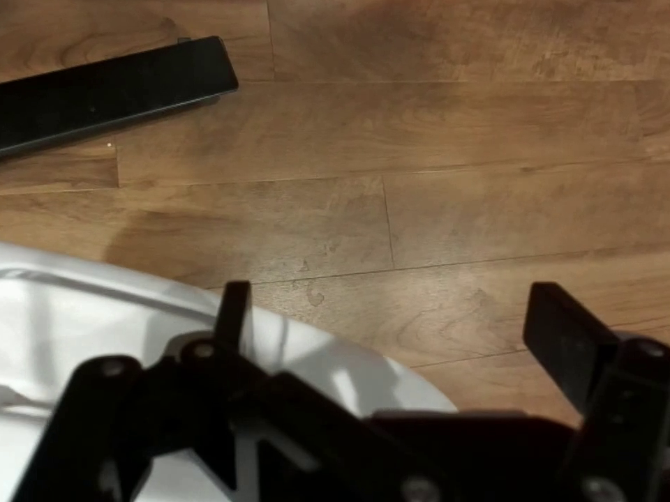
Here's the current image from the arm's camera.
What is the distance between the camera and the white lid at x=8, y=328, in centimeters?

About 13.4 cm

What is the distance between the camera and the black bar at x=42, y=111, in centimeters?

About 59.4 cm

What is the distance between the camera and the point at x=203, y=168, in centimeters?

About 73.2 cm

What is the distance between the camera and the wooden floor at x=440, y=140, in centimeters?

About 84.6 cm

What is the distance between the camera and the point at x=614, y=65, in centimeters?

About 96.5 cm

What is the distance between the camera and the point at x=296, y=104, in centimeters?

About 78.4 cm

